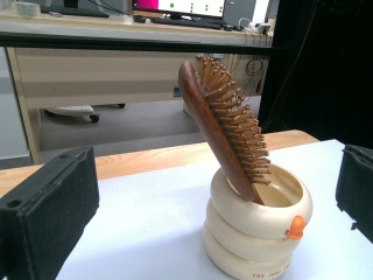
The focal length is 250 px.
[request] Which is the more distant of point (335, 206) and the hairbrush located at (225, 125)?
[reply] point (335, 206)
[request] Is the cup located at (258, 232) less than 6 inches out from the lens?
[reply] No
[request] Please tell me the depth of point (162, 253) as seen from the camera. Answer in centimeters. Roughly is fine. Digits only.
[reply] 28
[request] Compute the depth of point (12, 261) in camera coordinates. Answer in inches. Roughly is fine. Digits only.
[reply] 2
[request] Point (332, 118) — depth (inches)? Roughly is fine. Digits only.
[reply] 56
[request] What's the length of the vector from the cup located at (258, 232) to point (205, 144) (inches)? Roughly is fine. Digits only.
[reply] 13
